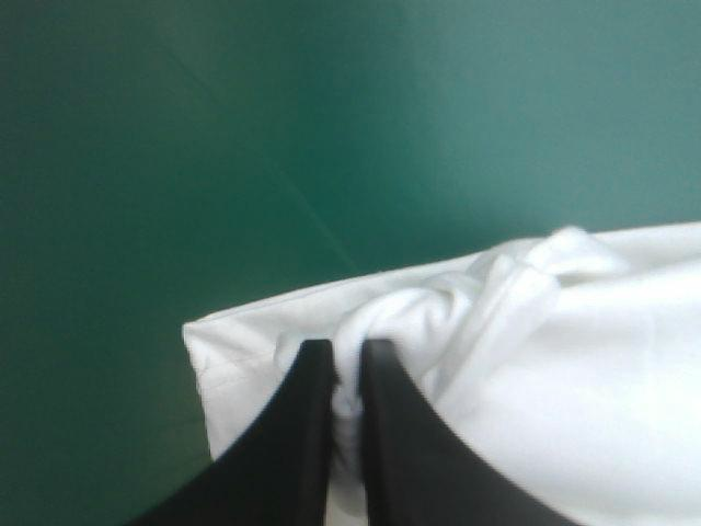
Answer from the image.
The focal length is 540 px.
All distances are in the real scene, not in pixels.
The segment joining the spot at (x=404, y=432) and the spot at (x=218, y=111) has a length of 136 mm.
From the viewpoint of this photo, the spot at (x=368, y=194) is 171 mm away.
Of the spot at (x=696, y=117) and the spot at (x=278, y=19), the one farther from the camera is the spot at (x=278, y=19).
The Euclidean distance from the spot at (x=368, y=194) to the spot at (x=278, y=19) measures 66 mm.
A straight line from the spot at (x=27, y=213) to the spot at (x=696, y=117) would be 220 mm long.
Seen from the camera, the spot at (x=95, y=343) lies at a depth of 192 mm.
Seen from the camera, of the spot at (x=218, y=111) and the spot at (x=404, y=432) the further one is the spot at (x=218, y=111).
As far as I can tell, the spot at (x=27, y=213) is 201 mm from the camera.
